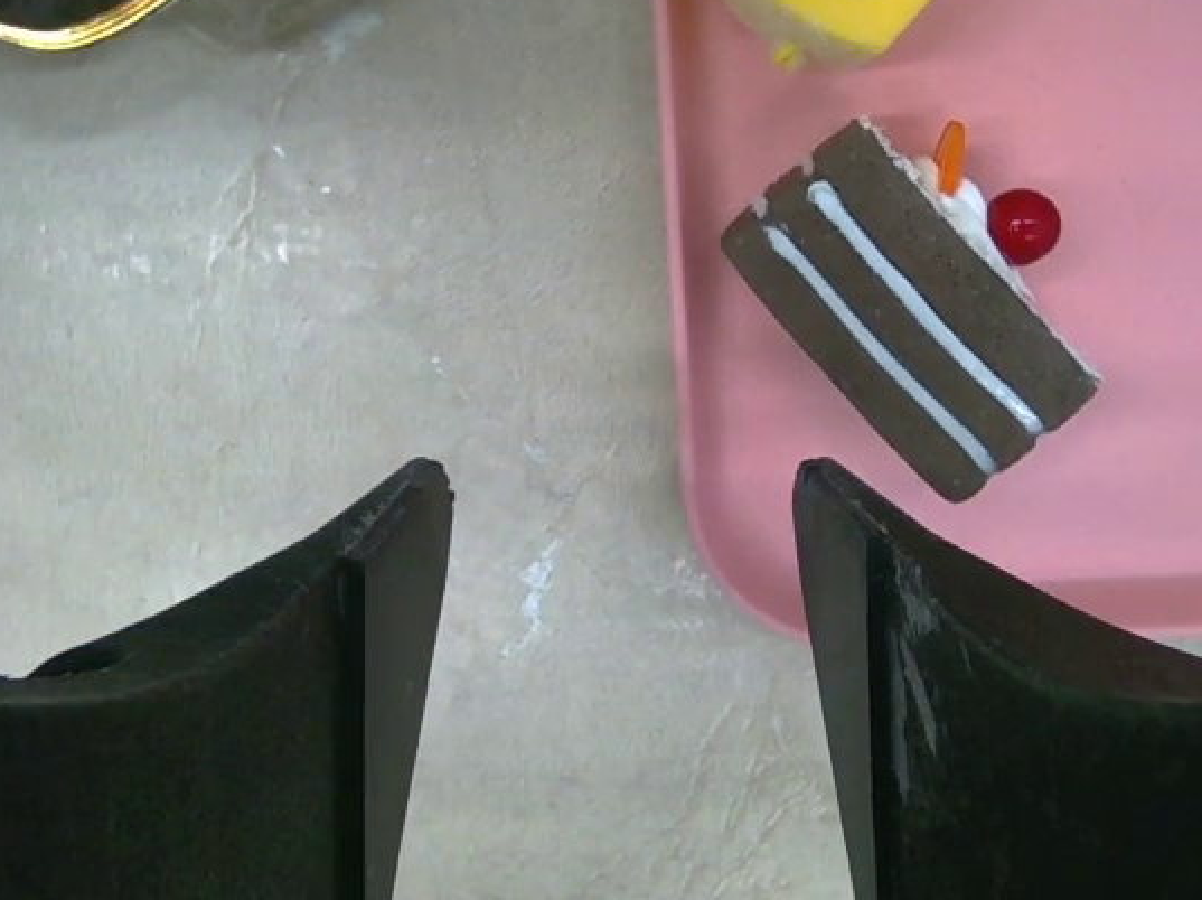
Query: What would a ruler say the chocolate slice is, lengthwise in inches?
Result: Along its longest axis, the chocolate slice measures 2.5 in.
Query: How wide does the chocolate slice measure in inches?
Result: The chocolate slice is roughly 1.4 in across.
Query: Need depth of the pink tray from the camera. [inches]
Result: In this image, the depth of the pink tray is roughly 7.2 in.
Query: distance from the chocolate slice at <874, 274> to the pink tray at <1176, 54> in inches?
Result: The estimated distance from the pink tray at <1176, 54> to the chocolate slice at <874, 274> is 3.0 in.
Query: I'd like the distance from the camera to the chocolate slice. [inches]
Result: Seen from the camera, the chocolate slice lies at a depth of 6.6 in.
